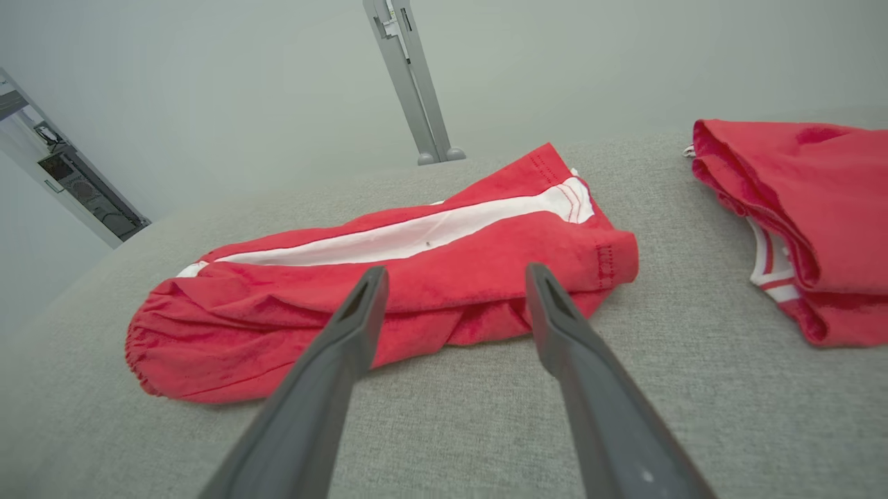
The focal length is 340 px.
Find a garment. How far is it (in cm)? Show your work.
Position in the image: (229, 319)
Opposite edges: (130, 367), (605, 217)
Size in pixels = √((605 - 130)² + (367 - 217)²) = 498 px
Real size ≈ 30.9 cm
Depth = focal length × real size / size in pixels = 340 × 30.9 / 498 = 21.1 cm
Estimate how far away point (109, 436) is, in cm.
23.4
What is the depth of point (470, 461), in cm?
15.7
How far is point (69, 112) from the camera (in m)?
0.878
